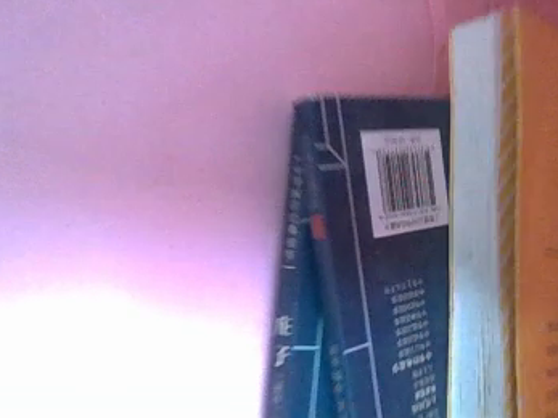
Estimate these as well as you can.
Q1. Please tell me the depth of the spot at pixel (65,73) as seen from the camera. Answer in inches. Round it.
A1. 7 inches

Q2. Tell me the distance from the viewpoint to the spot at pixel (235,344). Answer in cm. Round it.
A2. 21 centimeters

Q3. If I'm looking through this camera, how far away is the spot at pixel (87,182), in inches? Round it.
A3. 7 inches

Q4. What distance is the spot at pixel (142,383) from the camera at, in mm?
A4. 189 millimeters

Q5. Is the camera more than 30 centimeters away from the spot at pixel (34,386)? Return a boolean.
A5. False

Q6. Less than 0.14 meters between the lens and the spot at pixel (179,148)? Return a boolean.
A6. False

